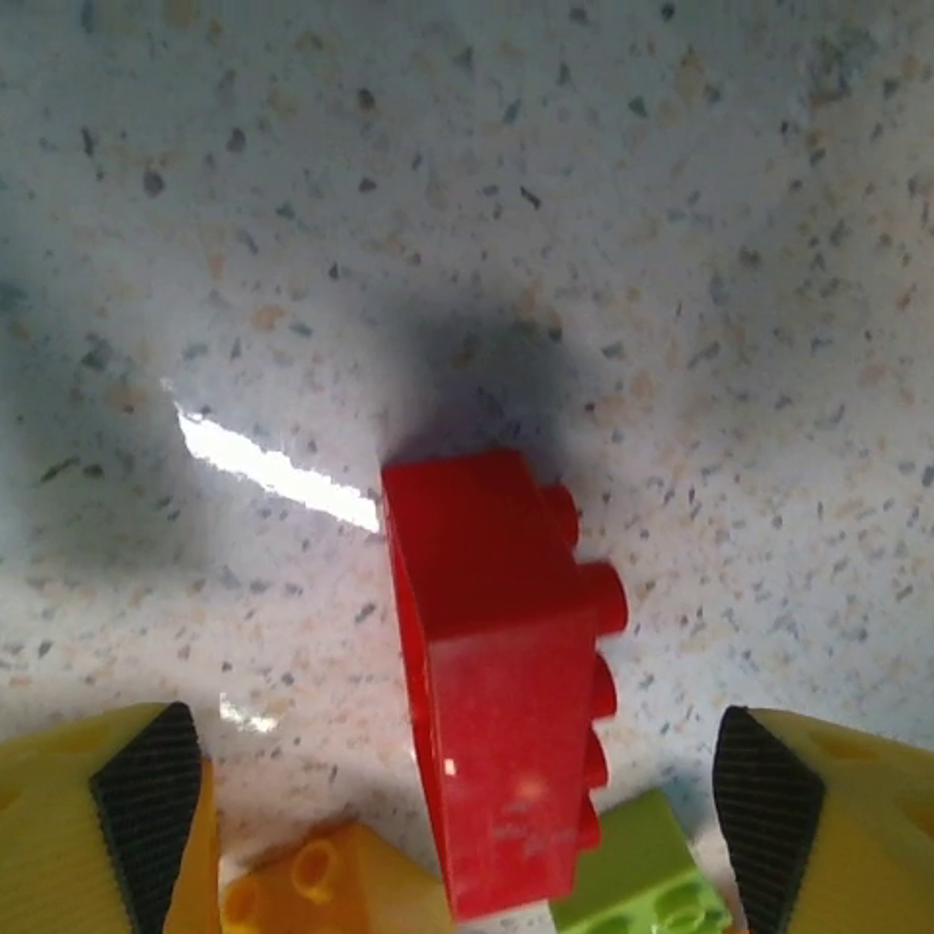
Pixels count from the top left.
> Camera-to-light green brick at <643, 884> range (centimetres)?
~15.1 cm
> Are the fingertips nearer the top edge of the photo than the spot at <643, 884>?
Yes
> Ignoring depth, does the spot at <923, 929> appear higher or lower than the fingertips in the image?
Lower
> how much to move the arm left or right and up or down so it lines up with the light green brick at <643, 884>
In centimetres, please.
Right 3.8 cm, then down 7.1 cm
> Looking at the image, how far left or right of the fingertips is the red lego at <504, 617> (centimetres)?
Right 0.5 cm
